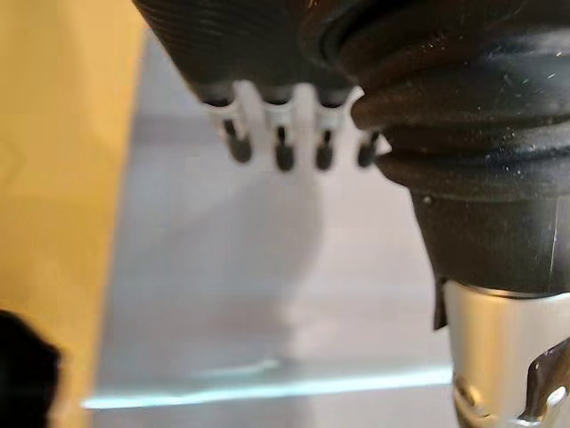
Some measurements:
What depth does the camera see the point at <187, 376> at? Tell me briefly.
It's about 556 mm away.

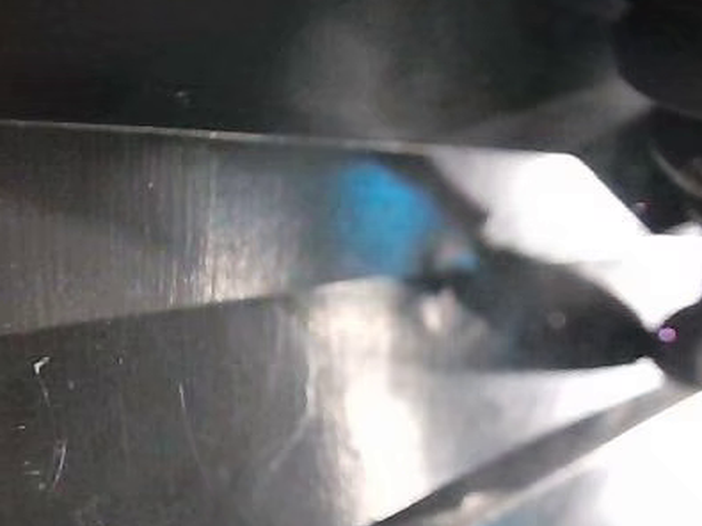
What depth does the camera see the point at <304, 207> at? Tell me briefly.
It's about 90 mm away.

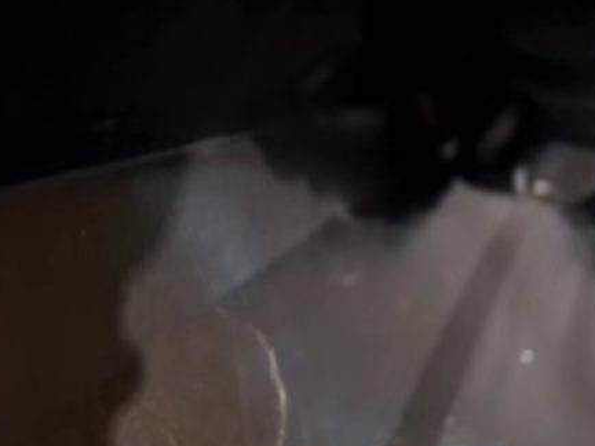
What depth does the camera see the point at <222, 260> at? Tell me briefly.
It's about 80 mm away.

